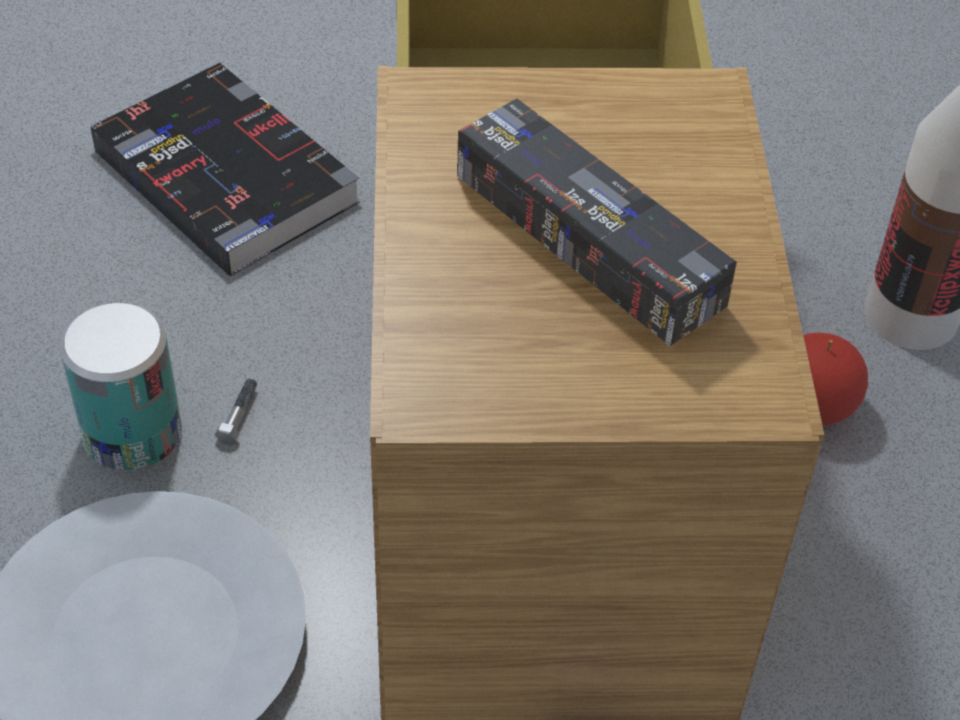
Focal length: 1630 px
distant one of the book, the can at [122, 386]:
the book
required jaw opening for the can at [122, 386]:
7.2 cm
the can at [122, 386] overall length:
12.5 cm
